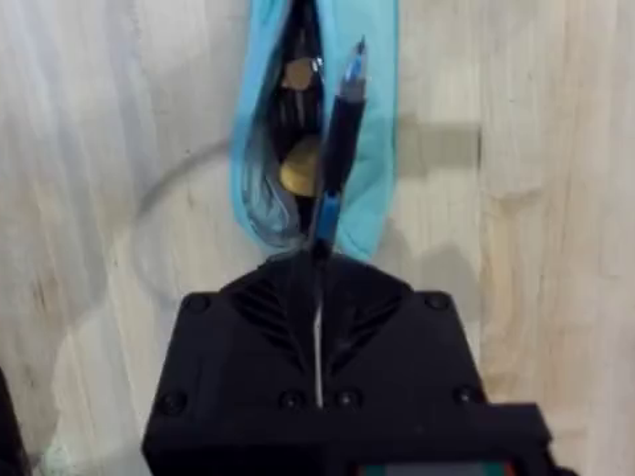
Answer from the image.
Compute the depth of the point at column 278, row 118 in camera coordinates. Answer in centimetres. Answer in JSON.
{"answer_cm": 30.8}

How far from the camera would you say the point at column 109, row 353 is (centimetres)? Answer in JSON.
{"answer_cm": 38.3}

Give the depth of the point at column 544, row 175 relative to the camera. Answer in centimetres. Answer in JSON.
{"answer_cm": 35.0}

